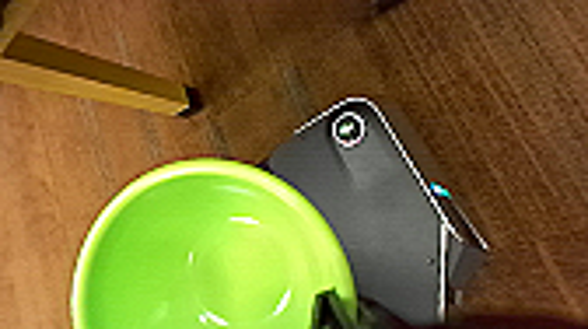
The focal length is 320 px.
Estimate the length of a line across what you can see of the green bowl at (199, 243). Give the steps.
True size ≈ 11.5 cm
Edge pixels: (85, 243), (337, 243)
Size in the image = 337 - 85 = 252 px
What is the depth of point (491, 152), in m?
0.67
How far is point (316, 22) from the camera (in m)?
0.85
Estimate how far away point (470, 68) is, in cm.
68.6
